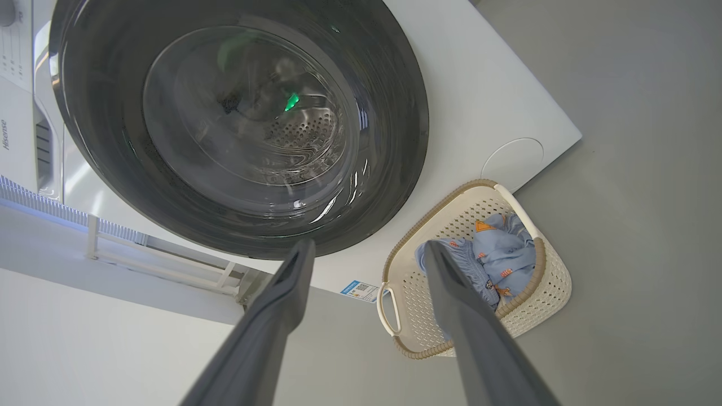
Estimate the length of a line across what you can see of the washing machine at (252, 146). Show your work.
Physical size ≈ 79.7 cm
Edge pixels: (53, 146), (570, 146)
Size in the image = 570 − 53 = 517 px
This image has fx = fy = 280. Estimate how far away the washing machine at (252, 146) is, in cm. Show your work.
Distance from the camera = focal length × physical size ÷ size in the image = 280 × 79.7 ÷ 517 = 43.2 cm
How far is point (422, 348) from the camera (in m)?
0.457
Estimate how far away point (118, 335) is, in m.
1.250
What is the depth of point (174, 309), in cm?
139.7
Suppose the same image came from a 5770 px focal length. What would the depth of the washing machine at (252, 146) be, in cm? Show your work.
Distance from the camera = focal length × physical size ÷ size in the image = 5770 × 79.7 ÷ 517 = 889.5 cm
